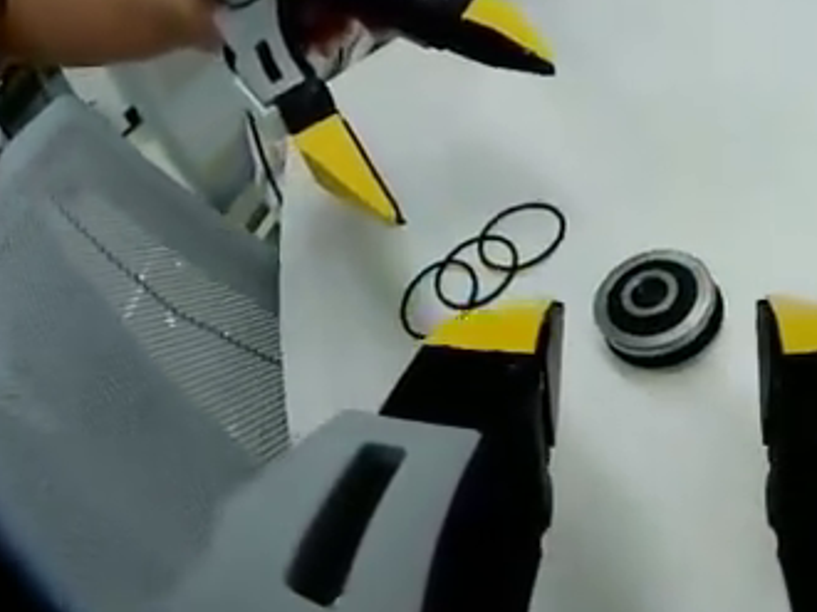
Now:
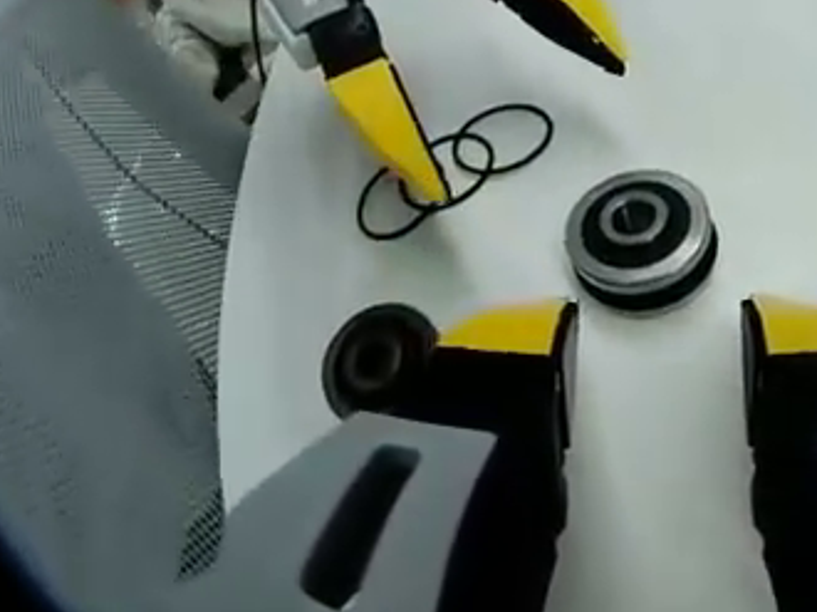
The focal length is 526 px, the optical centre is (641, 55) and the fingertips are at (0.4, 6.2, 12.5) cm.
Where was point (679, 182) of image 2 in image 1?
[685, 257]
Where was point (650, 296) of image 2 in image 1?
[667, 356]
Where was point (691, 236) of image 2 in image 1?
[699, 301]
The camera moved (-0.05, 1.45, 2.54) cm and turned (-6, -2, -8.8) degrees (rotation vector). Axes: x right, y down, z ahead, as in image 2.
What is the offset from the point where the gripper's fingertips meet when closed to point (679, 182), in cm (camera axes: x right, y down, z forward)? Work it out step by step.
In image 1: (685, 257)
Lens distortion: too large to triangulate
Estimated depth ≈ 14.9 cm
Right of the camera = (x − centre x) × depth ÷ focal length = (679 − 641) × 14.9 ÷ 526 = 1.1 cm
Down from the camera = (y − centre y) × depth ÷ focal length = (182 − 55) × 14.9 ÷ 526 = 3.6 cm
Offset = (right, down, depth) − fingertips = (1.1, 3.6, 14.9) − (0.4, 6.2, 12.5) = (0.7, -2.6, 2.4) cm
Between the fingers? no
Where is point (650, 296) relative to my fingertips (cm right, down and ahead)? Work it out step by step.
In image 1: (667, 356)
Lens distortion: too large to triangulate
Estimated depth ≈ 12.9 cm
Right of the camera ≈ 0.2 cm
Down from the camera ≈ 6.4 cm
Offset = (right, down, depth) − fingertips = (0.2, 6.4, 12.9) − (0.4, 6.2, 12.5) = (-0.2, 0.2, 0.4) cm
Between the fingers? yes
